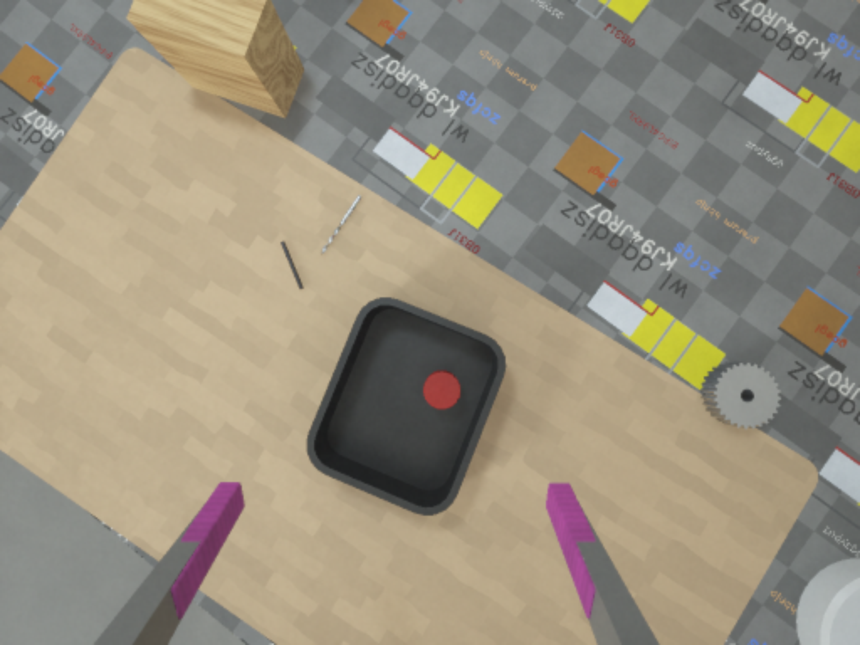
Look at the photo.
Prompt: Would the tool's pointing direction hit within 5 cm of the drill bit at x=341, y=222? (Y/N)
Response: N

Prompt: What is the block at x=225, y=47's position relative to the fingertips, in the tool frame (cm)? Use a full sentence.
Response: My fingers reach the block at x=225, y=47 once I move 11.0 cm to the left, 18.3 cm up and 17.1 cm forward.

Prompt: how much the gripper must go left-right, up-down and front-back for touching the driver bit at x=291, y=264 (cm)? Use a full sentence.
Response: The move that takes the tool tip to the driver bit at x=291, y=264, in its own frame, is 8.9 cm to the left, 4.8 cm up and 18.1 cm forward.

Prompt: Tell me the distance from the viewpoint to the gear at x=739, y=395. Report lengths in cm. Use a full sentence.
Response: The gear at x=739, y=395 sits 27.1 cm from the camera.

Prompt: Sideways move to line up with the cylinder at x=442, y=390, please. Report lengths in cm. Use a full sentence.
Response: To be in line with the cylinder at x=442, y=390, the fingertips should slide 2.2 cm to the right.

